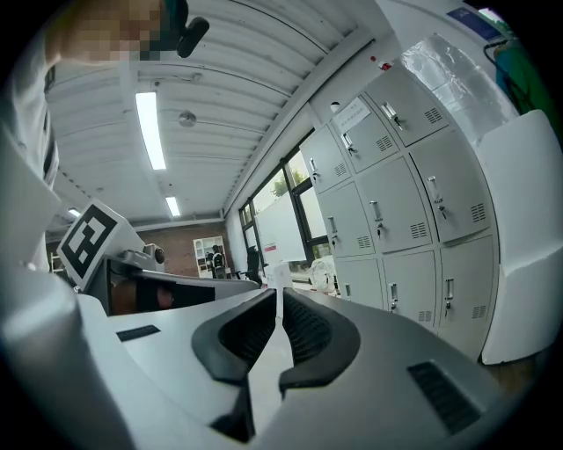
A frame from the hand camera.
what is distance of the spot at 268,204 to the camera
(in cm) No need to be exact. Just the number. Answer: 299
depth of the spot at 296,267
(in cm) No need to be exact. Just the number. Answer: 254
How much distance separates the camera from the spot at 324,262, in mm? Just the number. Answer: 1707
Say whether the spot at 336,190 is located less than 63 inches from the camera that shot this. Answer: yes
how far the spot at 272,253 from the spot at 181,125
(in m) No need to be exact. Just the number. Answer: 2.00
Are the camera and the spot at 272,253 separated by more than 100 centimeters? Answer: yes
